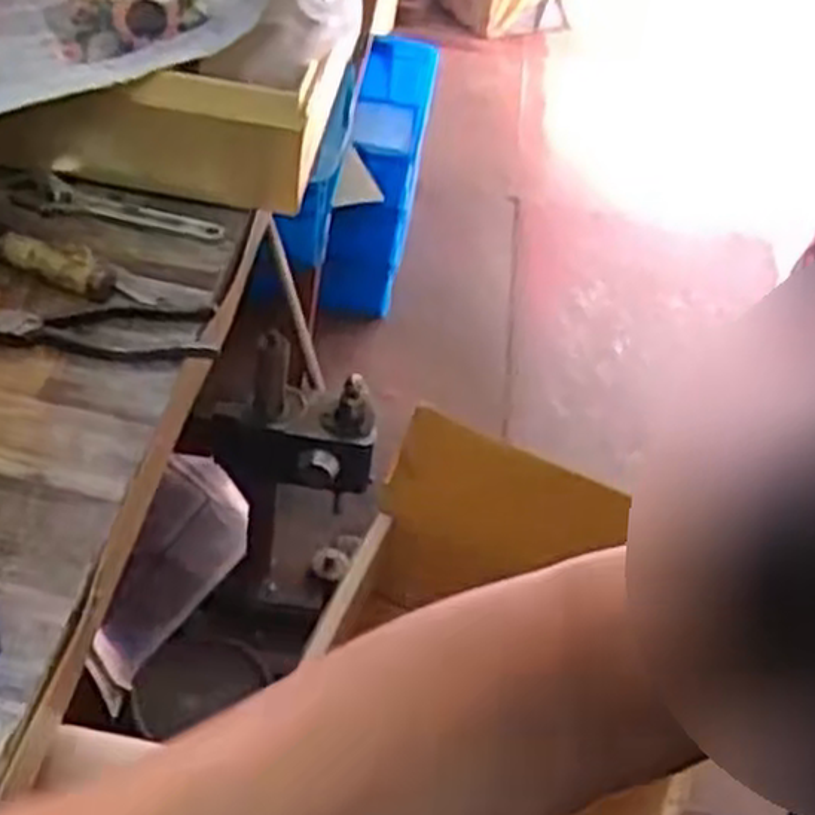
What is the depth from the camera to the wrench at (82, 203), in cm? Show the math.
Edges: (4, 179), (213, 242)
Actual span parallel to the image plane ~ 14.6 cm
Apparent span = sqrt((213 - 4)**2 + (242 - 179)**2) = 218 px
Focal length ~ 1110 px
Distance = focal length * actual span / apparent span = 1110 * 14.6 / 218 = 74.3 cm
